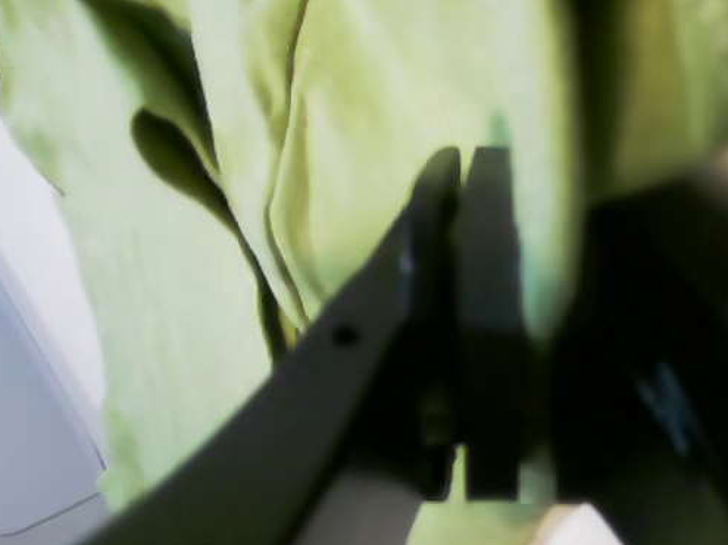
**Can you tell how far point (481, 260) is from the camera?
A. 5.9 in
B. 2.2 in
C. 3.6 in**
C

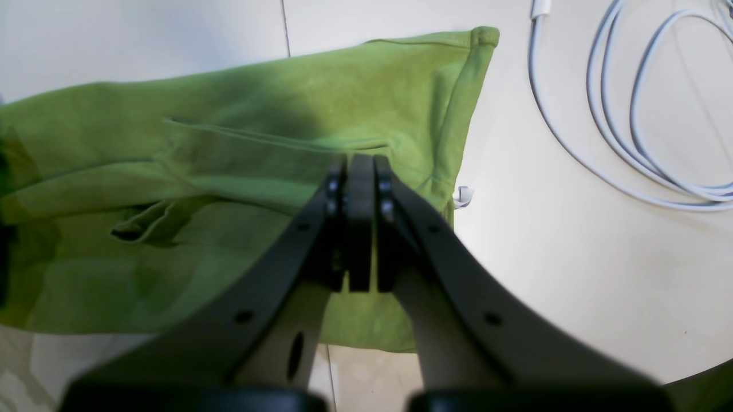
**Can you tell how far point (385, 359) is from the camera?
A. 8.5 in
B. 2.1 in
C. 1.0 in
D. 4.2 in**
A

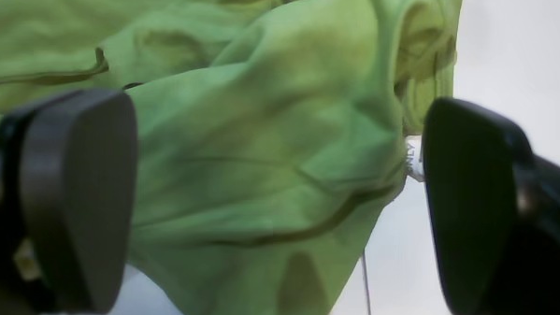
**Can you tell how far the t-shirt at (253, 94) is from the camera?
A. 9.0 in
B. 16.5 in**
A

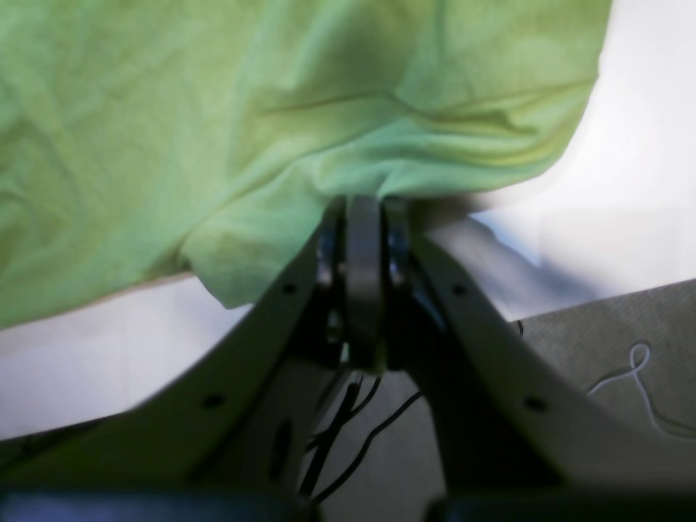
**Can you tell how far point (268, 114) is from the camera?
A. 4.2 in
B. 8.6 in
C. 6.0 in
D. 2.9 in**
C

